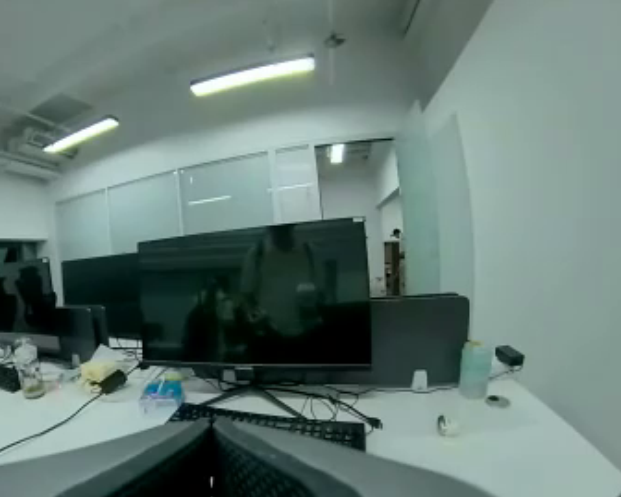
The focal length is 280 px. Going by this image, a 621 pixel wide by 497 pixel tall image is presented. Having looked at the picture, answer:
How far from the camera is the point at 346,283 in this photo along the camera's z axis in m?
0.665

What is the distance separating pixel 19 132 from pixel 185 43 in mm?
2845

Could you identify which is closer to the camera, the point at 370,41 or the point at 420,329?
the point at 420,329

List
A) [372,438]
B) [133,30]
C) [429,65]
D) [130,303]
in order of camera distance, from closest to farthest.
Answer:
[372,438]
[130,303]
[133,30]
[429,65]

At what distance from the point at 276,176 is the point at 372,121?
1227 millimetres

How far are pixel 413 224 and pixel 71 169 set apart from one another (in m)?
4.550

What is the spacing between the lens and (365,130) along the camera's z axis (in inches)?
122.16

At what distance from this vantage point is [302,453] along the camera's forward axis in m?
0.074

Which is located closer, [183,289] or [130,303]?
[183,289]

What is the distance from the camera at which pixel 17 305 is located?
679 mm

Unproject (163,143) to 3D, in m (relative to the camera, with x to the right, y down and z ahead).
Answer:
(-1.755, -1.392, 3.099)

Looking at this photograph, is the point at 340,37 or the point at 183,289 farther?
the point at 340,37

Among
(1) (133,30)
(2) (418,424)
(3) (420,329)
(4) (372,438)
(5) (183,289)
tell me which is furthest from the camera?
(1) (133,30)

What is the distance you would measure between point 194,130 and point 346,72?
6.213ft

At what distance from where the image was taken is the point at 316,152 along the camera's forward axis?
3.330 m

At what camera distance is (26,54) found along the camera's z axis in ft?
5.349

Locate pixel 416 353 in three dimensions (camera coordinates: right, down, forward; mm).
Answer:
(294, 269, 733)

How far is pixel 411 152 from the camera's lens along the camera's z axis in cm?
265.4

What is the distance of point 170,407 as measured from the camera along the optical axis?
562 mm

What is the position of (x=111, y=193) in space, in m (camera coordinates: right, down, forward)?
(-2.599, -0.838, 3.105)

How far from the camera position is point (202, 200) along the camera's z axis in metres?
3.095

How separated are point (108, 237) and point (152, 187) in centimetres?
96.2

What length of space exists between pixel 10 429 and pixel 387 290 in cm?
471.7
